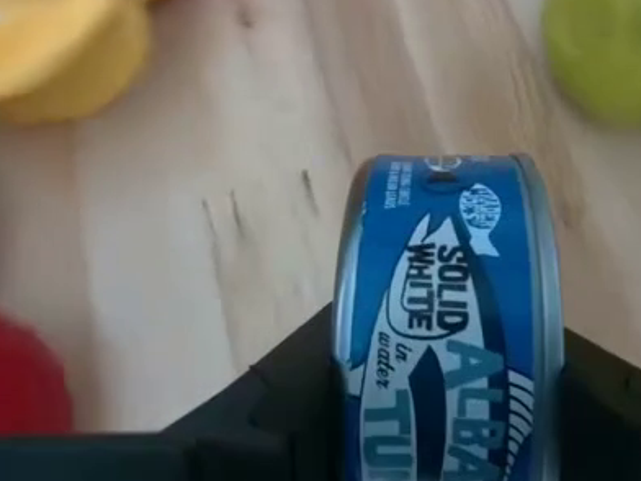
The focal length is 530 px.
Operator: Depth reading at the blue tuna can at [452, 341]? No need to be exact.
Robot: ~7 cm
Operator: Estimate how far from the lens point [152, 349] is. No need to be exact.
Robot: ~18 cm
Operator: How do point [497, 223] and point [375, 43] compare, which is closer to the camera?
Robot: Point [497, 223]
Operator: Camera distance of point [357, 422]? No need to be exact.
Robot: ~8 cm
